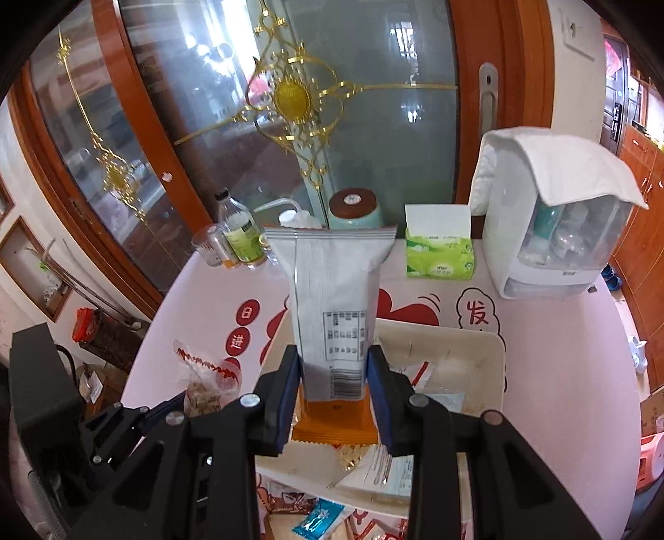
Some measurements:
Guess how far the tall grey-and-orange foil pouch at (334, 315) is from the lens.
103 mm or so.
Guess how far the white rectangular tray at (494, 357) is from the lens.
278 mm or so.
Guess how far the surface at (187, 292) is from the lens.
576 mm or so.
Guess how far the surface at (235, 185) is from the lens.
520 mm or so.
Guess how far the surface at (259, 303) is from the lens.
505 mm or so.
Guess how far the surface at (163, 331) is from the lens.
511 mm or so.
